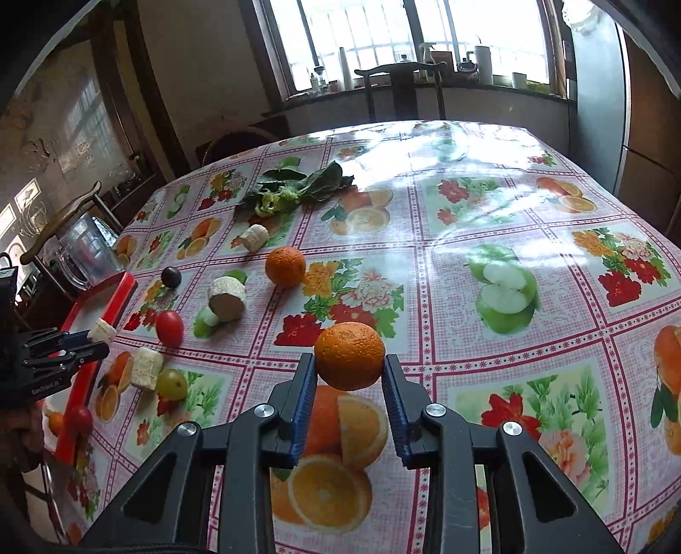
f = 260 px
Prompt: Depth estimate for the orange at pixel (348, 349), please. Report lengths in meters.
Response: 0.112m.

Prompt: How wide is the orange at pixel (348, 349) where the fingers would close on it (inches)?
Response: 1.2in.

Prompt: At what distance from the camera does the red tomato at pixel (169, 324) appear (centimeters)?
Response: 19.7cm.

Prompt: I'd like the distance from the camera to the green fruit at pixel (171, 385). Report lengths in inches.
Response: 6.2in.

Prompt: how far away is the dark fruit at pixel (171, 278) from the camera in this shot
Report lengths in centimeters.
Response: 26.6cm.

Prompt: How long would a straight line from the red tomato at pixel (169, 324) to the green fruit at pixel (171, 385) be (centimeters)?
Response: 6.5cm.

